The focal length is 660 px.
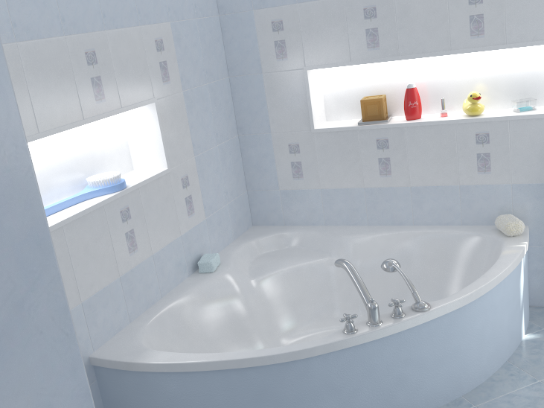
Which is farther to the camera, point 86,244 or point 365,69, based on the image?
point 365,69

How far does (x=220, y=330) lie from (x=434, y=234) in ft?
3.99

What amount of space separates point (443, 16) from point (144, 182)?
162 cm

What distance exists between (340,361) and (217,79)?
178 cm

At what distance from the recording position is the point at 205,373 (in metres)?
2.47

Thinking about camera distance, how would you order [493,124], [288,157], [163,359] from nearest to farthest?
[163,359]
[493,124]
[288,157]

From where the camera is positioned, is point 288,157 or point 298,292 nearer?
point 298,292

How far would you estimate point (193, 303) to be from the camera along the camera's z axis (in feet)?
10.2

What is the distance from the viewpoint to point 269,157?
3.77 m

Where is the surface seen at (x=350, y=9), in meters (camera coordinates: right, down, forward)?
(0.39, -0.98, 3.33)

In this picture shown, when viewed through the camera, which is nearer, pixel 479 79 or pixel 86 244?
pixel 86 244

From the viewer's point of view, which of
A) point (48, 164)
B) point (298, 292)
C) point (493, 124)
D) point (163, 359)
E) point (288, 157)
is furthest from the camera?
point (288, 157)

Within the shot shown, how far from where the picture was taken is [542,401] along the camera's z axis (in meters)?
2.64

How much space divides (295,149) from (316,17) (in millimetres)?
716

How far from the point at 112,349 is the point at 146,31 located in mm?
1417

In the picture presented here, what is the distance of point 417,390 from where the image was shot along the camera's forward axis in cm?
264

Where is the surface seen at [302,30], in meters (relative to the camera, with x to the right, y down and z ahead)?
(0.16, -0.91, 3.46)

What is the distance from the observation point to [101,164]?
3006mm

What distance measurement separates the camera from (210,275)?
10.7 ft

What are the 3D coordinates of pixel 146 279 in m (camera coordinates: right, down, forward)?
(-0.57, 0.34, 2.98)

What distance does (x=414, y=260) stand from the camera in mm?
3456

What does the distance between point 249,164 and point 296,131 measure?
36 centimetres

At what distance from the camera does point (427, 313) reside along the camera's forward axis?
2566 millimetres
